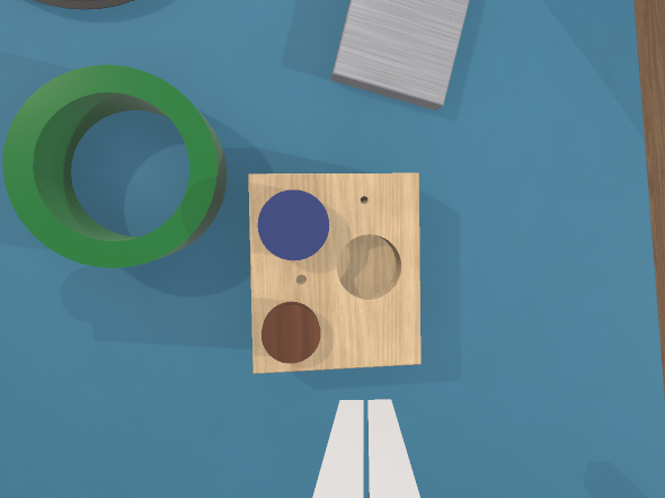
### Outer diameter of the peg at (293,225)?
3.6 cm.

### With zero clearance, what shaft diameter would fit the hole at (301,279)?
0.5 cm.

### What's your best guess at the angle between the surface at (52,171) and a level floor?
90°.

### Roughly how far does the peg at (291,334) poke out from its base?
1.1 cm.

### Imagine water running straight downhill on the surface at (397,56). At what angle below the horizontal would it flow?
0°.

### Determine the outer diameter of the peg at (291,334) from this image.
3.1 cm.

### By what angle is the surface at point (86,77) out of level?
0°.

